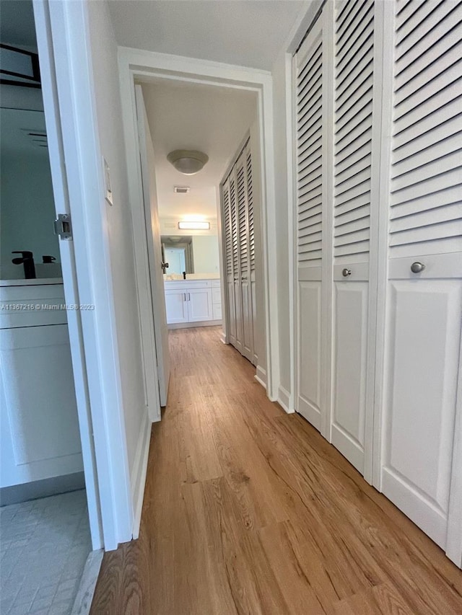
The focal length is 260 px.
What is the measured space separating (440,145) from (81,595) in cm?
164

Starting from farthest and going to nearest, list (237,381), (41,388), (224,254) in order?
(224,254), (237,381), (41,388)

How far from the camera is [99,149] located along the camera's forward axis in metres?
0.80

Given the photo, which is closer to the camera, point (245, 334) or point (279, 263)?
point (279, 263)

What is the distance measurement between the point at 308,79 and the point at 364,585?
204 cm

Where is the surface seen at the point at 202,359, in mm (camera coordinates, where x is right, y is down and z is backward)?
(-320, 584, -2889)

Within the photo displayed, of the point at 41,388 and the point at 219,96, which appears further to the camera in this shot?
the point at 219,96

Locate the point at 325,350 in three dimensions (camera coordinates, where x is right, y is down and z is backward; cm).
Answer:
(49, 22, -132)

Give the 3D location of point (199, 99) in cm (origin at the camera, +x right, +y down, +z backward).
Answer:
(-24, -158, -195)

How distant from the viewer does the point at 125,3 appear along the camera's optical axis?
1.17m

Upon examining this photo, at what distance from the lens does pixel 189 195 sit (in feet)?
13.4

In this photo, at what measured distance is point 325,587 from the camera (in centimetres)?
73

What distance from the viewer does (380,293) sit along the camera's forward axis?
96 cm

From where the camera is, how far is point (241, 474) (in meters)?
1.17

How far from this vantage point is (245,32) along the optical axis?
136cm

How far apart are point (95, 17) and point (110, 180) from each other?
0.56 metres

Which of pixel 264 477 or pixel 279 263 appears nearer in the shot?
pixel 264 477

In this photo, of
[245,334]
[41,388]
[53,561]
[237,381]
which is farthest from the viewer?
[245,334]

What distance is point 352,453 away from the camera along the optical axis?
1.17m

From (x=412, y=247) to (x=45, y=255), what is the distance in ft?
5.57

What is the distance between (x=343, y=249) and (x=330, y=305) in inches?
10.9

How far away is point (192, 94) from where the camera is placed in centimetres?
187

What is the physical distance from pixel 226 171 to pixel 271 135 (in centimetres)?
143
